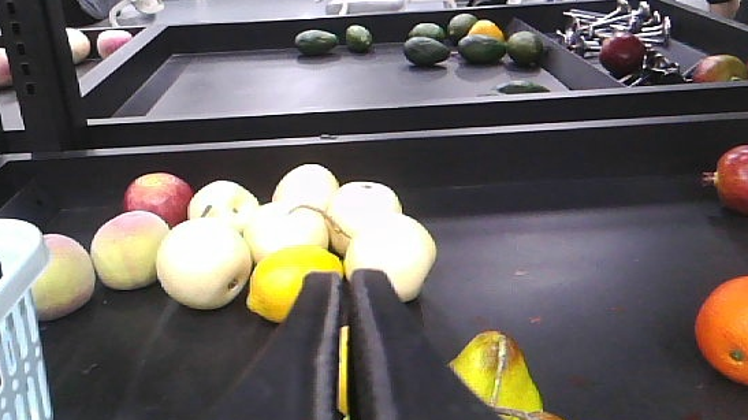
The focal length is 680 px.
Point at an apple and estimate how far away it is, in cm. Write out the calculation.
Position in the image: (126, 242)
Edges: (116, 289), (136, 211)
Span in the image = sqrt((136 - 116)^2 + (289 - 211)^2) = 81 px
True span ≈ 7.9 cm
Distance = focal length * true span / span in the image = 680 * 7.9 / 81 = 66.3 cm
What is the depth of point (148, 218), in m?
0.69
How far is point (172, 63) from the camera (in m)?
1.53
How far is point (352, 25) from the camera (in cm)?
156.6
